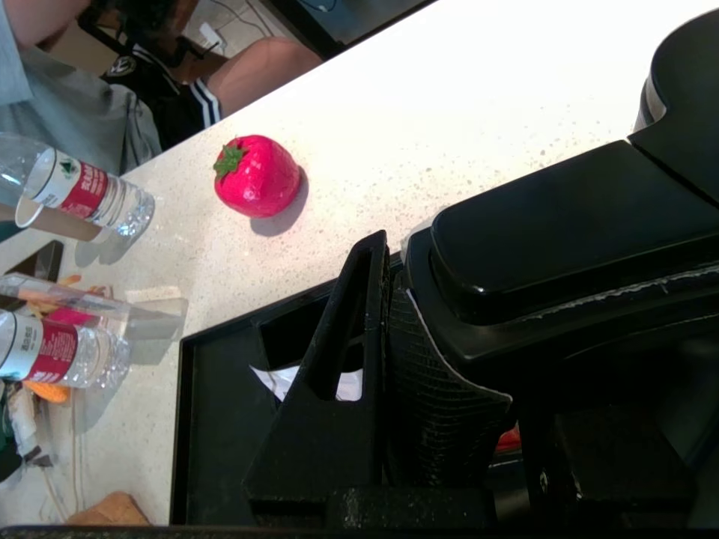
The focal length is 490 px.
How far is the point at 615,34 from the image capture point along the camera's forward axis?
0.326 m

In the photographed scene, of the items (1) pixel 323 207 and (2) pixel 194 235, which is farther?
(2) pixel 194 235

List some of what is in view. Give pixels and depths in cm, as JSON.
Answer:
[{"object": "strawberry toy", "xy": [257, 177], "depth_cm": 43.8}]

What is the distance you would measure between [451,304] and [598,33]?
0.337m

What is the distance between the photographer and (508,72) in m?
0.372

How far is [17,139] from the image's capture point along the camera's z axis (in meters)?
0.547

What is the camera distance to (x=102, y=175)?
23.71 inches

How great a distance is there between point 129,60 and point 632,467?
4.237 feet

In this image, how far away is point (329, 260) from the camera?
16.97 inches

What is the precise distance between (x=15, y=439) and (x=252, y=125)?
0.494 meters

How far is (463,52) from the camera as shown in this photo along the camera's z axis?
40.5 centimetres

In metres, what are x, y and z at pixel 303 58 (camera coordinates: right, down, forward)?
(-0.116, -0.445, 1.043)

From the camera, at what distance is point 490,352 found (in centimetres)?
8.3

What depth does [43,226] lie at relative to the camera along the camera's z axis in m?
0.639

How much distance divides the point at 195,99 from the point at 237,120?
56.3cm

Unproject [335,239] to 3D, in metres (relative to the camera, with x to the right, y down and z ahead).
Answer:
(-0.020, -0.026, 0.433)

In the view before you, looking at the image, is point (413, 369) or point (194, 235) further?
point (194, 235)

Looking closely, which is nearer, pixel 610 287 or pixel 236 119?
pixel 610 287
